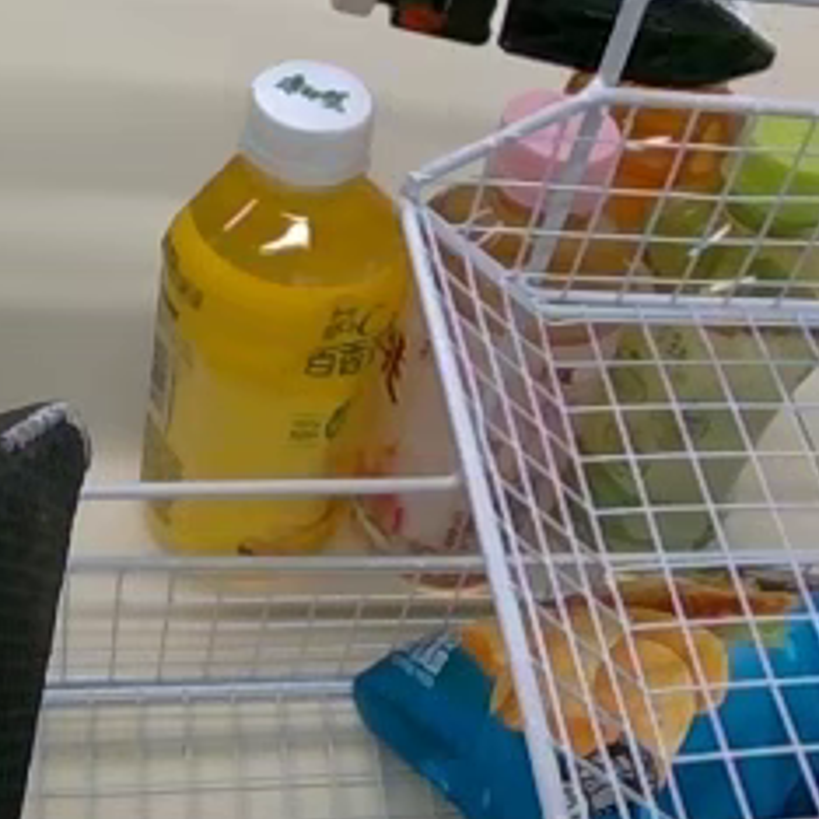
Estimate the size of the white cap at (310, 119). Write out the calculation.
Real span: about 2.9 cm
Opposite edges: (297, 183), (323, 63)
Span in pixels = sqrt((323 - 297)^2 + (183 - 63)^2) = 123 px
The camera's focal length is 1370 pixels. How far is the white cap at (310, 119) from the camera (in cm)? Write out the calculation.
Distance from the camera = focal length * real span / span in pixels = 1370 * 2.9 / 123 = 32.3 cm
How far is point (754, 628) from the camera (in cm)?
28.1
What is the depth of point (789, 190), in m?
0.325
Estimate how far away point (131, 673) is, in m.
0.347
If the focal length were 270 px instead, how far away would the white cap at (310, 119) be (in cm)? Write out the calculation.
Distance from the camera = focal length * real span / span in pixels = 270 * 2.9 / 123 = 6.4 cm
